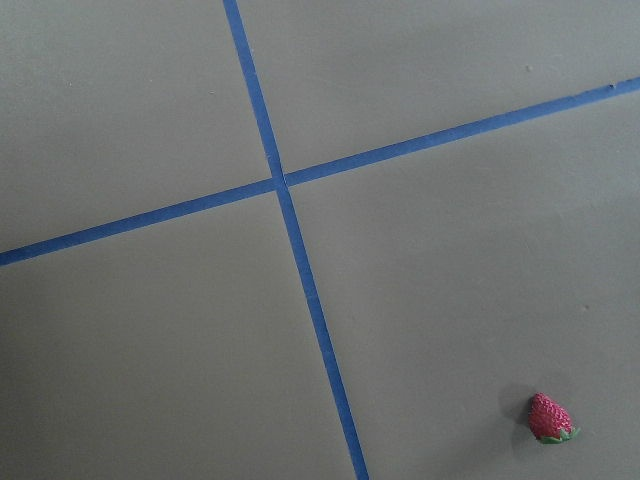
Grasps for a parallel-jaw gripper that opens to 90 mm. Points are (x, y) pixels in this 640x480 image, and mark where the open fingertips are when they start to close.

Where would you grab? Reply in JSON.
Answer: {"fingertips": [[519, 441], [564, 392]]}

